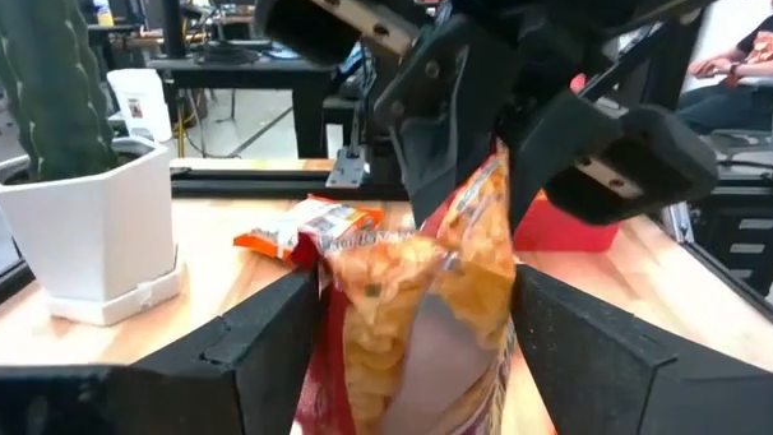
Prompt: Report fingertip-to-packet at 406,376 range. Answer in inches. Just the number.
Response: 0.9

